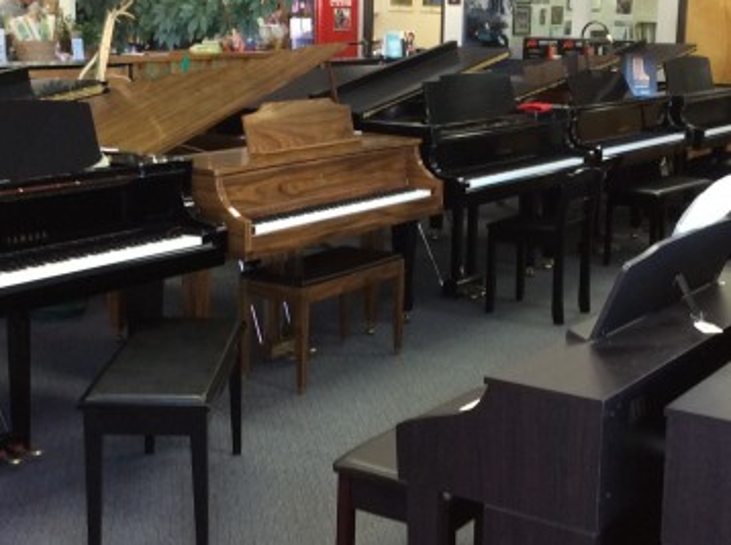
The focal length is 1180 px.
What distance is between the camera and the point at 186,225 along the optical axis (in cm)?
392

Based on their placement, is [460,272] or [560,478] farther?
[460,272]

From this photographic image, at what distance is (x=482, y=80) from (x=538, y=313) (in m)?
1.18

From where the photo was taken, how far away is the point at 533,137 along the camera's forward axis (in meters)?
5.91

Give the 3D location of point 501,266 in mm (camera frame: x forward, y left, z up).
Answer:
(6711, -772, 35)

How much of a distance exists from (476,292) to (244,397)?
1899 mm

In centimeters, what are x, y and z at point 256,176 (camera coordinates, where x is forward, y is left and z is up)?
(434, 40, 35)

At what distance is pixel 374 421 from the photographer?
13.9 ft

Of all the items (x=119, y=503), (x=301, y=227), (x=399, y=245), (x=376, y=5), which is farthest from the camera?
(x=376, y=5)

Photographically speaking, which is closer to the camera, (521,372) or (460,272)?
(521,372)

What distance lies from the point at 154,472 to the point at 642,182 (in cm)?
379

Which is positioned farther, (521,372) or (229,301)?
(229,301)

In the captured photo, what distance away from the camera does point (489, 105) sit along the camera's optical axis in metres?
5.78

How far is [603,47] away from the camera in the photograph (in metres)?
10.2

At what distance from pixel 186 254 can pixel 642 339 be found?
1990 mm

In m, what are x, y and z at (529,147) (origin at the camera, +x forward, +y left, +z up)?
(5.89, -0.82, 0.62)

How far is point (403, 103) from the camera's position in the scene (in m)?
5.85

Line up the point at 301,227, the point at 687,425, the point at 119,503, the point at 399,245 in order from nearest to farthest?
the point at 687,425
the point at 119,503
the point at 301,227
the point at 399,245

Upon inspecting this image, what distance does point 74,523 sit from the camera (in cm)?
340

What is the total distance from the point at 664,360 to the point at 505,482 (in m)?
0.35

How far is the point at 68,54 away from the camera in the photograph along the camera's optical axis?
22.6 feet

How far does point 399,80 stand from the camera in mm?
6247

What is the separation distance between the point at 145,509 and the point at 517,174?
9.05 feet
